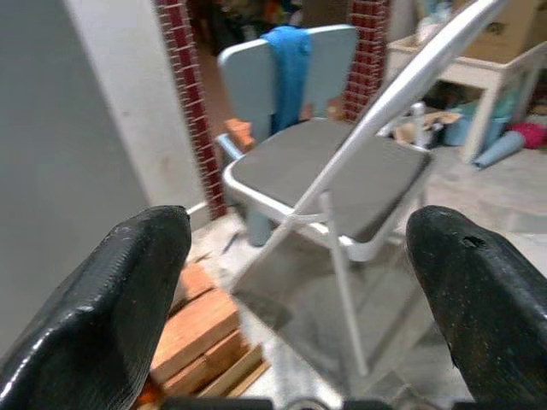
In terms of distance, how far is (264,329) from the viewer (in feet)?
2.970

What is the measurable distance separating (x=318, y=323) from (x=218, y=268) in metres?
0.347

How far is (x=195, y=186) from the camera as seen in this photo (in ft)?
3.690

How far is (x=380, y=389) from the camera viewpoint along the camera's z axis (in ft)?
2.558

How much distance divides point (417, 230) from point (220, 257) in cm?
104.2

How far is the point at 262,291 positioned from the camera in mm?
990

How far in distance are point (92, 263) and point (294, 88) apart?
33.08 inches

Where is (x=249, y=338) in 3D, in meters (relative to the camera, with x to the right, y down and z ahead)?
(-0.064, 0.336, 0.887)

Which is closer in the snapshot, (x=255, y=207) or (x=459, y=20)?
(x=459, y=20)

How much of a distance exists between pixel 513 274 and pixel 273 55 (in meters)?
0.808

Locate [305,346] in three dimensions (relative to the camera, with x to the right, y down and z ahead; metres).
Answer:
(0.076, 0.347, 0.863)

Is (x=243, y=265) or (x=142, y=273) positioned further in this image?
(x=243, y=265)

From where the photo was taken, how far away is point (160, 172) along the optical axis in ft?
3.326

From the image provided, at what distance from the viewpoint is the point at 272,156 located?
31.75 inches

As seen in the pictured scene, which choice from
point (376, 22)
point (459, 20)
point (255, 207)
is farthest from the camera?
point (376, 22)

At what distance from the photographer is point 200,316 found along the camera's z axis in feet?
2.473

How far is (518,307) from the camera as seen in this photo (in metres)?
0.060

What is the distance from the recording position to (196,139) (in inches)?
40.47

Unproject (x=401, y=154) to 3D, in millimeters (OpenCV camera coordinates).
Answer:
(300, -126, 822)

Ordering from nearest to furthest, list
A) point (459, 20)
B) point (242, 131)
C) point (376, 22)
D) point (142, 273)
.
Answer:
1. point (142, 273)
2. point (459, 20)
3. point (242, 131)
4. point (376, 22)

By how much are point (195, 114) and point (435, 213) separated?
977 mm

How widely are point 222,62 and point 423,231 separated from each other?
75.6cm

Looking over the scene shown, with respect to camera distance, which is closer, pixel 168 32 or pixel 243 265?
pixel 168 32
